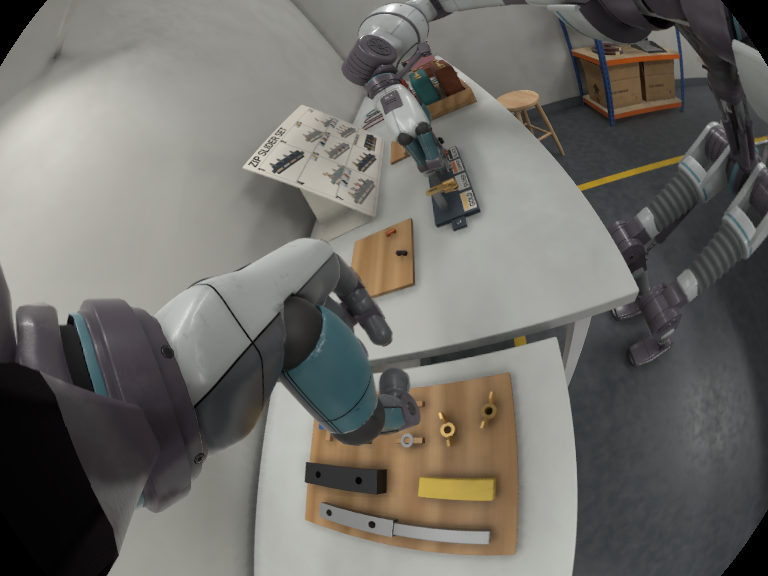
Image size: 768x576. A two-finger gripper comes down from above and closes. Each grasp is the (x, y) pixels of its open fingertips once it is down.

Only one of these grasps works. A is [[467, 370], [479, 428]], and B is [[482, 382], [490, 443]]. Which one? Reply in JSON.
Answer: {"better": "B", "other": "finger_hits_object"}

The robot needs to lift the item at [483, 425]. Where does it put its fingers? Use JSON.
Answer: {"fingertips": [[472, 413], [507, 409]]}

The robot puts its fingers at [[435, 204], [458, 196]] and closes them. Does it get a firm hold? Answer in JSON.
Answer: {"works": false, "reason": "too_narrow"}

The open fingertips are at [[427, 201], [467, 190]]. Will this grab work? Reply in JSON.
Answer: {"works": true}

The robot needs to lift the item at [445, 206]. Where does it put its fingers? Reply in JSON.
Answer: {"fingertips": [[425, 204], [469, 191]]}

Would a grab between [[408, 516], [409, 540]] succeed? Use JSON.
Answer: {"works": true}

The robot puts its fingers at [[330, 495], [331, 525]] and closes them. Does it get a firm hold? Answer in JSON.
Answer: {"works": false, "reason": "off_balance"}

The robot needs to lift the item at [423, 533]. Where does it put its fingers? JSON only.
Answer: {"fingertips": [[394, 543], [396, 509]]}

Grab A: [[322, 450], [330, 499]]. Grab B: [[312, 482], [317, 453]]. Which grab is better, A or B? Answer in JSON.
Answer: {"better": "A", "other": "off_balance"}

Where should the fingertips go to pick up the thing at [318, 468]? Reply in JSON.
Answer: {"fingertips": [[345, 495], [347, 458]]}

